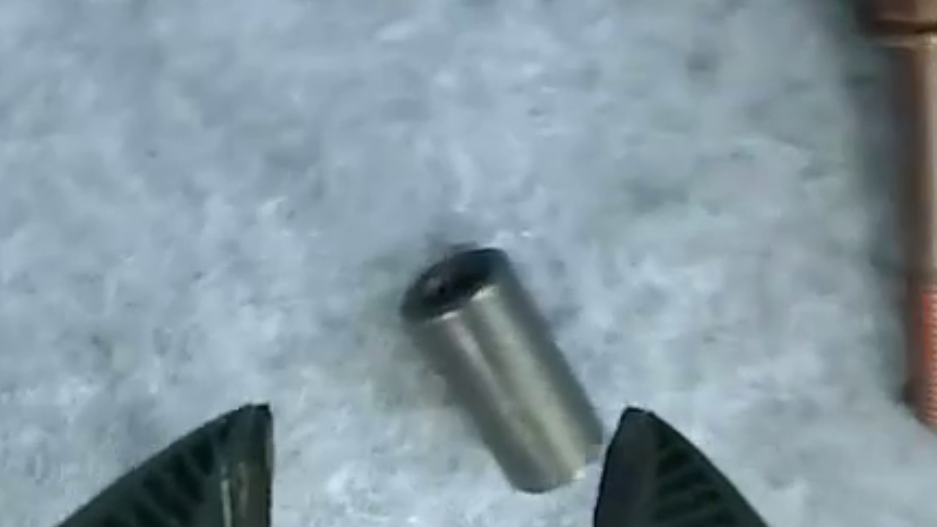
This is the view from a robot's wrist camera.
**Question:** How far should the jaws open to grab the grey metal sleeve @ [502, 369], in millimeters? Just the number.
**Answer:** 17

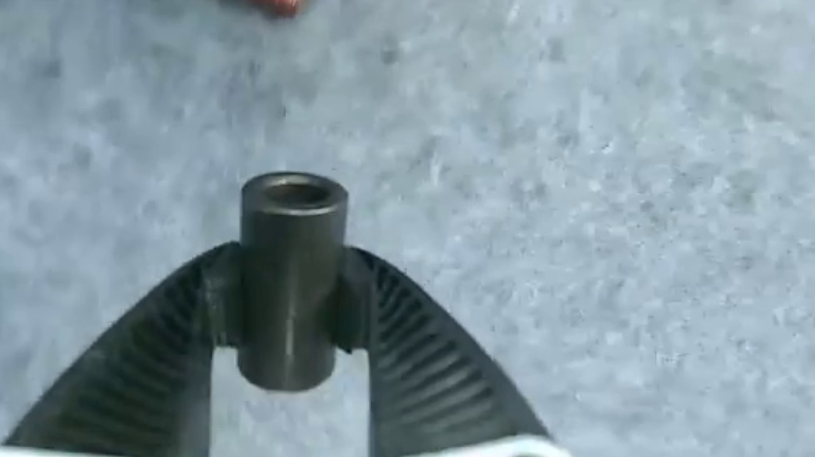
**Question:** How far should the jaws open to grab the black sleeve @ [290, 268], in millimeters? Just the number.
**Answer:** 17

